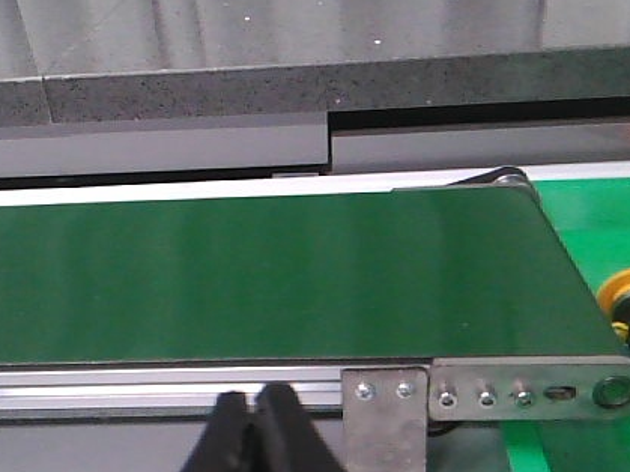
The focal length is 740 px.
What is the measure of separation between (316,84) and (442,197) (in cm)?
19.2

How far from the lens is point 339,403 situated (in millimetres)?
301

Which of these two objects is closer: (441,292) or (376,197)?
(441,292)

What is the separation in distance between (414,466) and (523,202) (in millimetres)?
165

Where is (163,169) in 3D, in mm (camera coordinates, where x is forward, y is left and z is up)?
(618, 128, 57)

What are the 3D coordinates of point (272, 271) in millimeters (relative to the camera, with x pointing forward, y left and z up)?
(355, 20, -17)

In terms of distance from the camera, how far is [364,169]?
623mm

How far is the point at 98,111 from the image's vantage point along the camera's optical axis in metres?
0.575

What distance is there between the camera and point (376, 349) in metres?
0.298

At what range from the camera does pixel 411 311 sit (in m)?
0.321

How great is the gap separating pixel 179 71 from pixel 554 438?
372mm

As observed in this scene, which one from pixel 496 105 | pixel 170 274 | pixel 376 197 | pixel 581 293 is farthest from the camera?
pixel 496 105

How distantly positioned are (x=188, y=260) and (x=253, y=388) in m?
0.094

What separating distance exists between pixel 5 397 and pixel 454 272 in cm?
20.5

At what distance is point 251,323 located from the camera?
31.6 centimetres

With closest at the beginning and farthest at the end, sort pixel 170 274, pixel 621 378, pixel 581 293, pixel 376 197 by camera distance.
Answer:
pixel 621 378 < pixel 581 293 < pixel 170 274 < pixel 376 197

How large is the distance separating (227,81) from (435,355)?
0.338m

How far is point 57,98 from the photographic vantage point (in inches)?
22.42

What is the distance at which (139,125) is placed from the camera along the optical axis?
0.594 metres

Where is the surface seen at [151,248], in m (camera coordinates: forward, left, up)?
(0.377, 0.085, -0.007)

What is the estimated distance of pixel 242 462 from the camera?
88 mm

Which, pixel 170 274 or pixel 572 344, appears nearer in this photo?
pixel 572 344

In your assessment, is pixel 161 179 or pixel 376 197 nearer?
pixel 376 197
